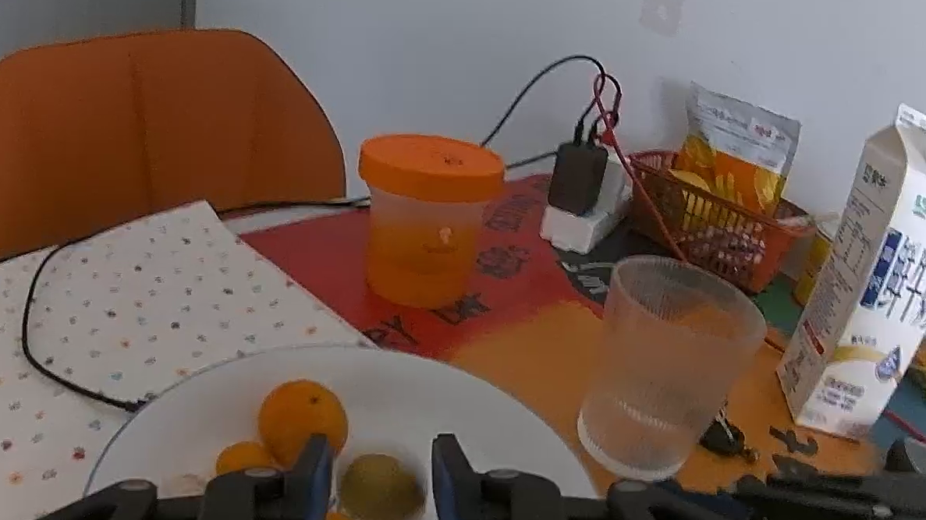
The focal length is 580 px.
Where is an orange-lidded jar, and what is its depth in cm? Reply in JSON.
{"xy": [431, 189], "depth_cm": 35.1}
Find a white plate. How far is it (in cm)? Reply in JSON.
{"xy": [401, 400], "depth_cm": 27.7}
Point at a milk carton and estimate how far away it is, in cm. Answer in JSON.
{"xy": [874, 301], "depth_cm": 26.7}
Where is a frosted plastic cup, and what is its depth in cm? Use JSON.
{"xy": [683, 333], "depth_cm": 22.5}
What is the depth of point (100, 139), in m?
0.574
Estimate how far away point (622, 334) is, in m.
0.252
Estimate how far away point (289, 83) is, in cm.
67.3
